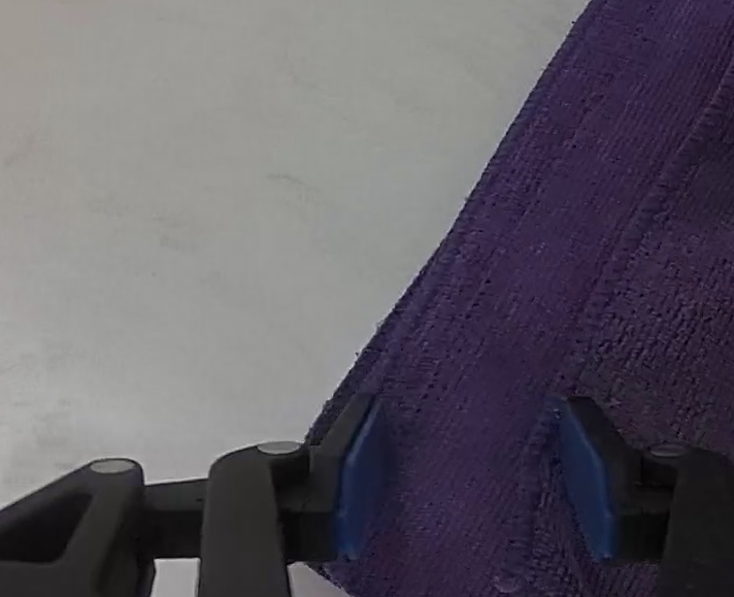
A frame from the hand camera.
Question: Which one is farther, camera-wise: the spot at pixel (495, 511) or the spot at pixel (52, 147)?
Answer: the spot at pixel (52, 147)

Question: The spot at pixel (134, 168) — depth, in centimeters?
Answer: ~20.4 cm

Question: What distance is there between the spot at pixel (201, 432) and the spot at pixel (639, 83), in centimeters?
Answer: ~14.2 cm

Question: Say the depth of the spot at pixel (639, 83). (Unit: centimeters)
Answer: ~18.9 cm

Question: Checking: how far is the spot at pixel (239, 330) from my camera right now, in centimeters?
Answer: ~18.6 cm

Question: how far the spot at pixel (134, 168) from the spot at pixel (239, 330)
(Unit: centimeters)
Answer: ~5.7 cm

